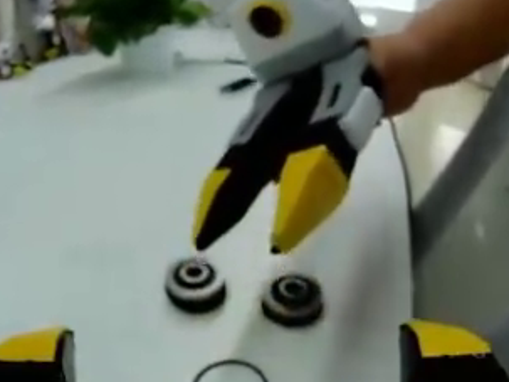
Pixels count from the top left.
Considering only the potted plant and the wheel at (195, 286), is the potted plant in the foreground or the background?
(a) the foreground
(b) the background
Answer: b
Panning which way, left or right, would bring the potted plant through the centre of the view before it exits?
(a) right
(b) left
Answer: b
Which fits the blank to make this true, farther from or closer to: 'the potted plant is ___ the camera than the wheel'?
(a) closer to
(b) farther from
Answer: b
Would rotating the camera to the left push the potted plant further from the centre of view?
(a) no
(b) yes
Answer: a
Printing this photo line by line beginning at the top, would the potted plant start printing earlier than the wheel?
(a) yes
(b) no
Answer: a
